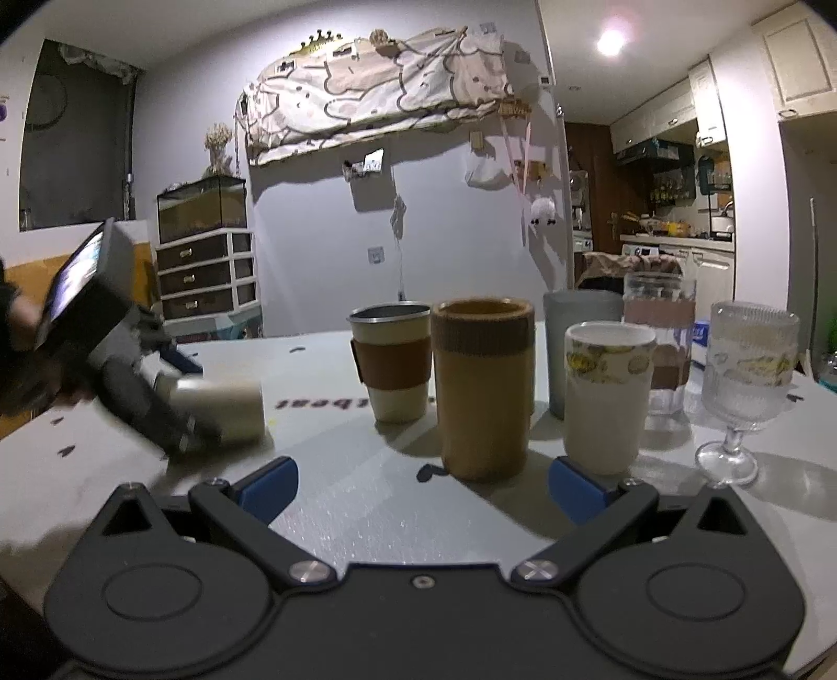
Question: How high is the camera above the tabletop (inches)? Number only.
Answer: 6.6

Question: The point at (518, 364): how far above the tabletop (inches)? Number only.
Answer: 3.3

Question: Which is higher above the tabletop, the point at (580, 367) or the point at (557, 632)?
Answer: point at (557, 632)

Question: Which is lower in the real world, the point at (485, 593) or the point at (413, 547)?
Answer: point at (413, 547)

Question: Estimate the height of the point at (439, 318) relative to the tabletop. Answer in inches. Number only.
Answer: 4.5

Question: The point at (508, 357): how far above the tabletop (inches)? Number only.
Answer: 3.6

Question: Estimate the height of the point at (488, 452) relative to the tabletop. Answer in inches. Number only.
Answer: 0.9

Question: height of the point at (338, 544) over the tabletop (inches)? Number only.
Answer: 0.0

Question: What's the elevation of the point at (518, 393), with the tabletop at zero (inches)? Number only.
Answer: 2.5

